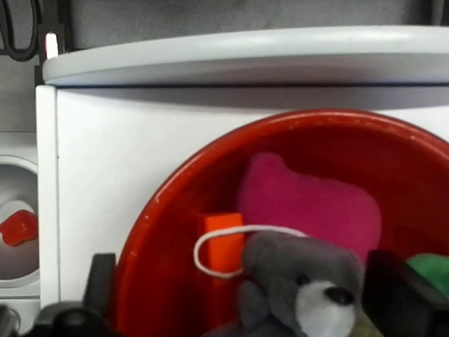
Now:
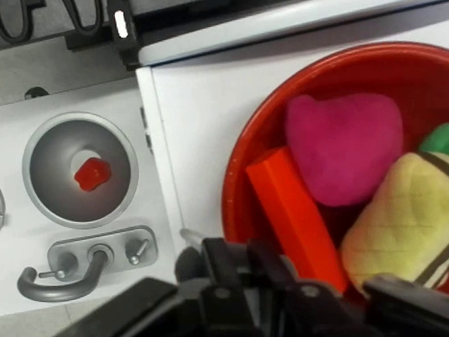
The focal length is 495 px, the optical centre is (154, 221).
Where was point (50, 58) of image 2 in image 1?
[16, 105]
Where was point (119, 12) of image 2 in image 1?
[51, 34]
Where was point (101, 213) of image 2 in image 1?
[18, 273]
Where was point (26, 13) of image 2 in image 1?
out of view
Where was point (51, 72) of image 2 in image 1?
[13, 120]
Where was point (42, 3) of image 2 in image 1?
out of view
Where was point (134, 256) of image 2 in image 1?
hidden
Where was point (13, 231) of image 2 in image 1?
out of view
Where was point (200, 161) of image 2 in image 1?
[97, 216]
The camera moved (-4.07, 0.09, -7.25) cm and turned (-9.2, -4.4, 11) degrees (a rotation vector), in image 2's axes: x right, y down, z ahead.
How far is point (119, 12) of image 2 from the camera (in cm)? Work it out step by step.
Same point in image 1: (51, 34)
Lens distortion: small
With the camera's turn undone = (51, 34) rotated by (9.2, 4.4, -11) degrees = (40, -37)
Shift in x = 40 - 119 = -79 px
Pixels from centre = 40 - 154 = -114 px
Depth = (focal length * move right - pixels from centre * move ahead) / shift = (495 * (-4.07) - (-114) * (-7.25)) / (-79) = (-2014.65 - 826.5) / (-79) = -2841.15 / (-79) = 36.0 cm
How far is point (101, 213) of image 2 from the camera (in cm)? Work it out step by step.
Same point in image 1: (18, 273)
Lens distortion: small
With the camera's turn undone = (18, 273) rotated by (9.2, 4.4, -11) degrees = (63, 214)
Shift in x = 63 - 101 = -38 px
Pixels from centre = 63 - 154 = -91 px
Depth = (focal length * move right - pixels from centre * move ahead) / shift = (495 * (-4.07) - (-91) * (-7.25)) / (-38) = (-2014.65 - 659.75) / (-38) = -2674.4 / (-38) = 70.4 cm
